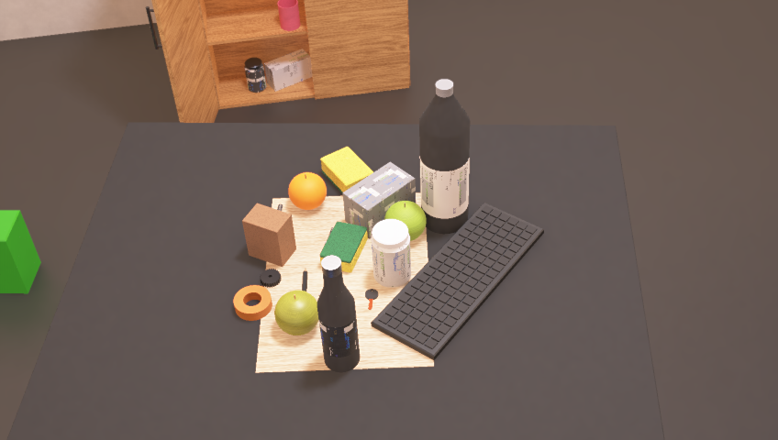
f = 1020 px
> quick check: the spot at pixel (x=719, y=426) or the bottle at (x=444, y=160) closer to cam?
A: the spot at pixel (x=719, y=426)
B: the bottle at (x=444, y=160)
B
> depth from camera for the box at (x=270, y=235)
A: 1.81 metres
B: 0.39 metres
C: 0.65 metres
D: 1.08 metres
A
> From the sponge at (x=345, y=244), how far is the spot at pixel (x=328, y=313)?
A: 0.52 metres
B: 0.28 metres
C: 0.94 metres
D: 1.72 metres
B
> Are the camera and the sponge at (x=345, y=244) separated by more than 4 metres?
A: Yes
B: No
B
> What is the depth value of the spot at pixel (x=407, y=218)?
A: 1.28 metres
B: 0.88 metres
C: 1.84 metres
C
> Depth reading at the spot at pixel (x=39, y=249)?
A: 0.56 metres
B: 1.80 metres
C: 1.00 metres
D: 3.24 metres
D
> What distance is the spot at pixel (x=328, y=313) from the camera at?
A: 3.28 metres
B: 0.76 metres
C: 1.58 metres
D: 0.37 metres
C
